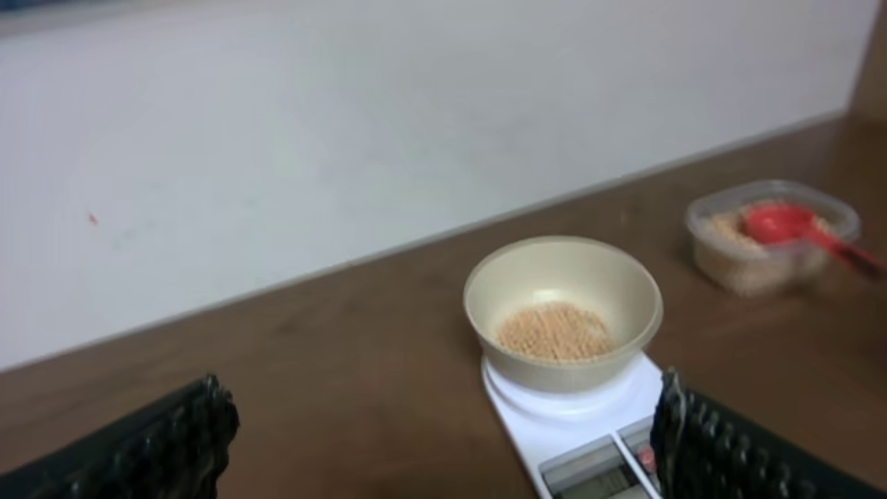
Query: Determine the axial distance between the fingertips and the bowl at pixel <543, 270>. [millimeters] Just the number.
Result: 338
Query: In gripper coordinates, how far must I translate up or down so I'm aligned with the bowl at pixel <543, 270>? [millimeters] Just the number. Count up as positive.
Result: -152
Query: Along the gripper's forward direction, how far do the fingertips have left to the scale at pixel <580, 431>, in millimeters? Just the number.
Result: 196
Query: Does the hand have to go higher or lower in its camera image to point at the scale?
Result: down
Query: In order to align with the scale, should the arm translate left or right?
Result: right
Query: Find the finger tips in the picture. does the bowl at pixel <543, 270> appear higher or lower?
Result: higher
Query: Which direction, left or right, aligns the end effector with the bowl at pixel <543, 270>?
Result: right
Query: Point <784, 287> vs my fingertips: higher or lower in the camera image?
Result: higher
